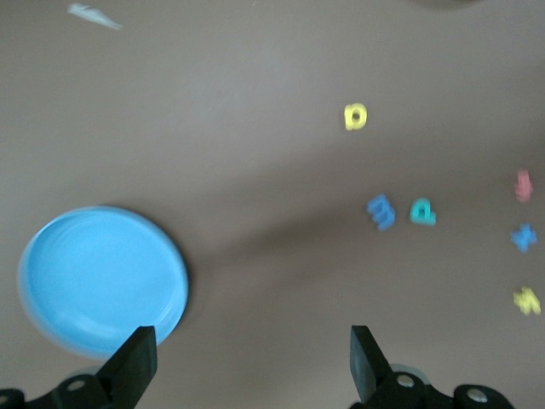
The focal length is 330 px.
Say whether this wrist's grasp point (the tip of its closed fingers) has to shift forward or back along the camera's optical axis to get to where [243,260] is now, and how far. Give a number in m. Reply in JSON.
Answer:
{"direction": "forward", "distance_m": 0.266}

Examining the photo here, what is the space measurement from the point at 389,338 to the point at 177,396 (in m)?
0.315

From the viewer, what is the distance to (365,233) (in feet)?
1.396

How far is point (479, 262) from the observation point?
43.7cm

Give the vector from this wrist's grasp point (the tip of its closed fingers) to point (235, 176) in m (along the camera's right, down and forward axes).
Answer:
(-0.038, -0.101, 0.242)

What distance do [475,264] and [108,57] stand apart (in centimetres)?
52.4

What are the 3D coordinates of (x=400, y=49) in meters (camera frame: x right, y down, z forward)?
(0.144, -0.182, 0.377)

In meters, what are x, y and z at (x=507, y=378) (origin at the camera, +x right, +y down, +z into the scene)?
(0.340, 0.249, 0.479)

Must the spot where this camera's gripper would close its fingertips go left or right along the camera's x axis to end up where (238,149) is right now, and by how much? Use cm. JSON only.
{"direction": "left", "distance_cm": 3.4}

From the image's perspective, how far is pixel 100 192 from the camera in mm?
408

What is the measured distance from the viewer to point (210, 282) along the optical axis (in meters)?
0.436

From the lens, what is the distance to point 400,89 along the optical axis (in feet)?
1.269

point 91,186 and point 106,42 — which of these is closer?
point 106,42

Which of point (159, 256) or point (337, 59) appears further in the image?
point (159, 256)

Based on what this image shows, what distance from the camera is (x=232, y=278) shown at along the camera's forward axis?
1.427 ft

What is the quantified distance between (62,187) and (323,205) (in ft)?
1.063

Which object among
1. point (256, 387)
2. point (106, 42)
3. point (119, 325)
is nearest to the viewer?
point (106, 42)

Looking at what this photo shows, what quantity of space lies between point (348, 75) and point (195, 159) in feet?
0.678

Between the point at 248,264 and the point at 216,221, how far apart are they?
7.0 cm

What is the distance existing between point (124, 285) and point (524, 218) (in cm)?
52.8

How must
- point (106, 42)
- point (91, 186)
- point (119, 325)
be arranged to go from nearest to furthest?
point (106, 42)
point (91, 186)
point (119, 325)

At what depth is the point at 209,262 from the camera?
1.410ft

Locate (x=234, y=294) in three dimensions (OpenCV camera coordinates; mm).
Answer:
(-54, 115, 440)

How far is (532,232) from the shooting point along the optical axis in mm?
428

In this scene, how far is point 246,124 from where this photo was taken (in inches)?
15.45

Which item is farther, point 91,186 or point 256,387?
point 256,387

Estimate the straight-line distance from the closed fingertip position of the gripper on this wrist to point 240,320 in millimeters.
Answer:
301
